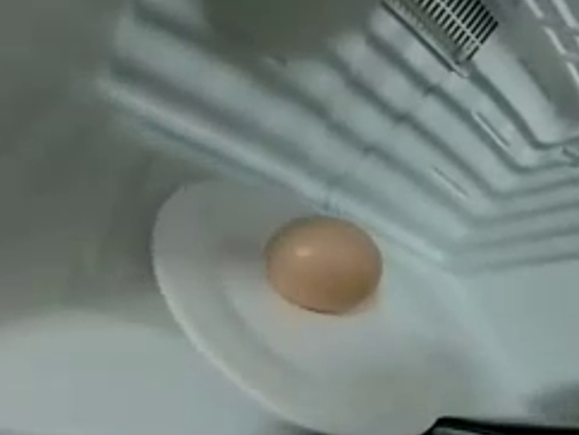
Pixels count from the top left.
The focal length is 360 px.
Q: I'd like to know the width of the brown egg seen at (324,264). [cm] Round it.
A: Best guess: 5 cm.
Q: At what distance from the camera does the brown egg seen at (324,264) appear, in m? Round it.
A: The camera is 0.14 m from the brown egg seen at (324,264).
